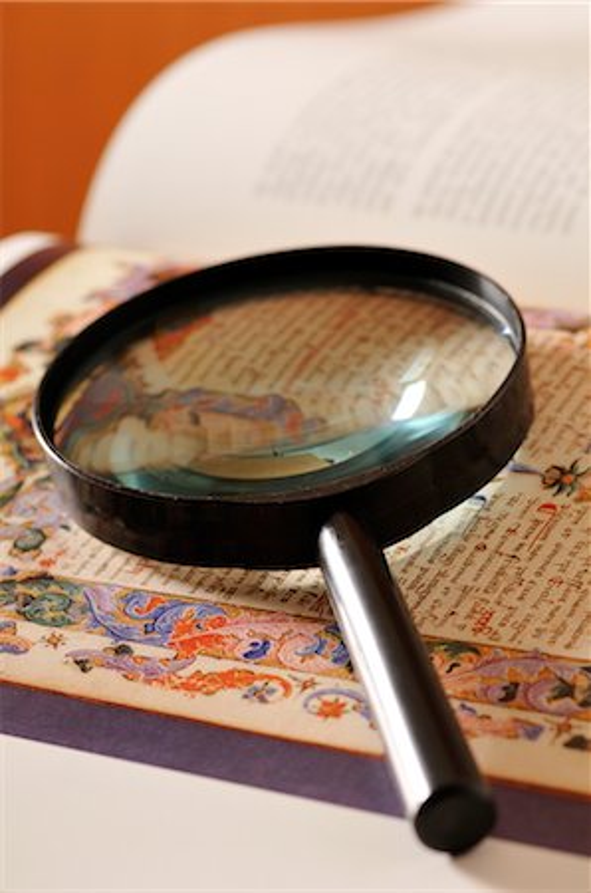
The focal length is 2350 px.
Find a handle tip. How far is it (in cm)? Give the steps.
Pixel: (455, 818)
Endpoints: (419, 834), (492, 802)
Apparent size = √((492 − 419)² + (834 − 802)²) = 80 px
Real size ≈ 1.3 cm
Depth = focal length × real size ÷ apparent size = 2350 × 1.3 ÷ 80 = 38.2 cm
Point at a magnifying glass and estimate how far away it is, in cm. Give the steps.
Pixel: (308, 451)
Endpoints: (183, 278), (492, 820)
Apparent size = √((492 − 183)² + (820 − 278)²) = 624 px
Real size ≈ 12.2 cm
Depth = focal length × real size ÷ apparent size = 2350 × 12.2 ÷ 624 = 45.9 cm
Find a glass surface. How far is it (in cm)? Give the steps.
Pixel: (280, 389)
Endpoints: (58, 429), (514, 354)
Apparent size = √((514 − 58)² + (429 − 354)²) = 462 px
Real size ≈ 9.3 cm
Depth = focal length × real size ÷ apparent size = 2350 × 9.3 ÷ 462 = 47.3 cm
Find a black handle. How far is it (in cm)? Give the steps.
Pixel: (403, 693)
Endpoints: (332, 518), (467, 848)
Apparent size = √((467 − 332)² + (848 − 518)²) = 357 px
Real size ≈ 5.8 cm
Depth = focal length × real size ÷ apparent size = 2350 × 5.8 ÷ 357 = 38.2 cm
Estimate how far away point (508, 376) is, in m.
0.445
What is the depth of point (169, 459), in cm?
46.1
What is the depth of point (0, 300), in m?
0.569
